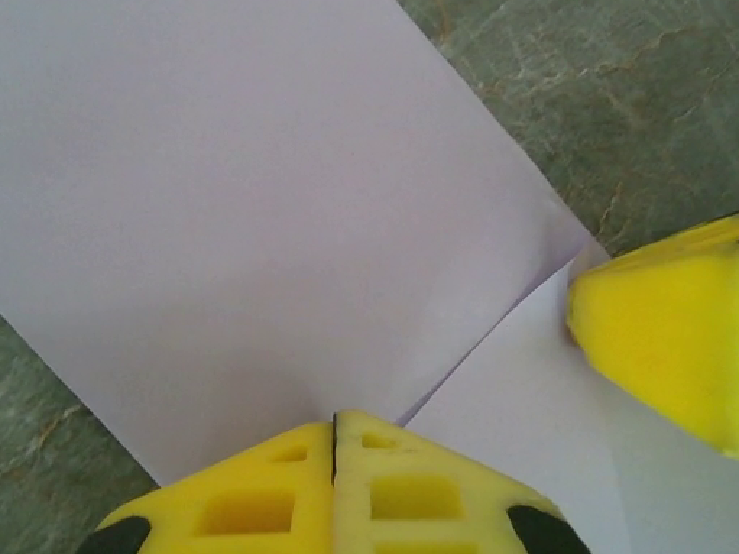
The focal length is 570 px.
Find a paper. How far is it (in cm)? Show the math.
Position in the image: (191, 149)
Edge pixels: (21, 336), (405, 15)
Span in the image = sqrt((405 - 21)**2 + (336 - 15)**2) = 500 px
True span ~ 9.9 cm
Depth = focal length * true span / span in the image = 570 * 9.9 / 500 = 11.3 cm
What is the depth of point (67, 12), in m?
0.103
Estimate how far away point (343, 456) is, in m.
0.075
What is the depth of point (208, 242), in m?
0.101
